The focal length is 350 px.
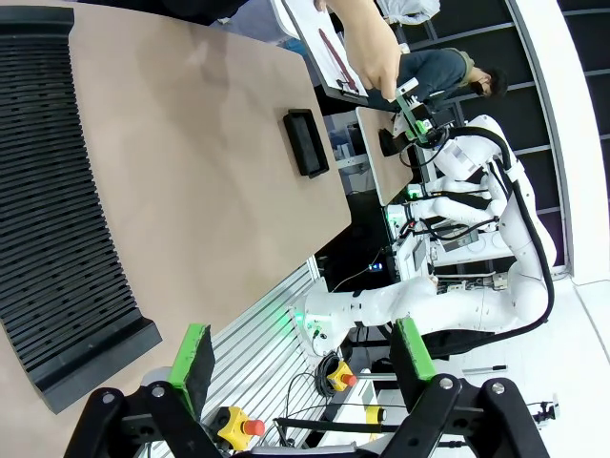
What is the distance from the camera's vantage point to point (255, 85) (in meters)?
0.781

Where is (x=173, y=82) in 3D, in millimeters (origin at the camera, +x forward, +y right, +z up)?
(550, -234, 272)

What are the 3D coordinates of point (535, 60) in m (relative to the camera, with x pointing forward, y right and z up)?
(3.291, 2.924, 2.199)

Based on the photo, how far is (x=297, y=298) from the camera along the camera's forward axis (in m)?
1.056

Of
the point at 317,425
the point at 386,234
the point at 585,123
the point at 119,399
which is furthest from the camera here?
the point at 585,123

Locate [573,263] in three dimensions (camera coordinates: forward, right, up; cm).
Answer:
(371.6, 368.4, -40.6)

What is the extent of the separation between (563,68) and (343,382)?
443.5 centimetres

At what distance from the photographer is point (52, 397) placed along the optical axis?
0.263 metres

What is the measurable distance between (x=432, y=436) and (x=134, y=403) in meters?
0.093

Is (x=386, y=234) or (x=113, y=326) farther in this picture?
(x=386, y=234)

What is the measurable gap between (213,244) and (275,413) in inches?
22.12

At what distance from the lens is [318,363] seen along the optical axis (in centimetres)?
109.6

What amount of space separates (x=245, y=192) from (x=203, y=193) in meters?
0.119

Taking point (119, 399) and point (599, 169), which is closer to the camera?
point (119, 399)

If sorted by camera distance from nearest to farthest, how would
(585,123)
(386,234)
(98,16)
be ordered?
1. (98,16)
2. (386,234)
3. (585,123)

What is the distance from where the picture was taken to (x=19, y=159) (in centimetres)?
29.0

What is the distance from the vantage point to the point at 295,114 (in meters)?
0.893

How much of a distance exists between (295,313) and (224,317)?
1.505 feet

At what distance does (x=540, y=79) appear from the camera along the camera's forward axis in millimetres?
3346

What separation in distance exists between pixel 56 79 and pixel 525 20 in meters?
4.798

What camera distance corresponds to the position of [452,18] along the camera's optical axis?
12.114ft

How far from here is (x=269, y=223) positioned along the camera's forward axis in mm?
742

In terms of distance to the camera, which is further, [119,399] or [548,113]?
[548,113]
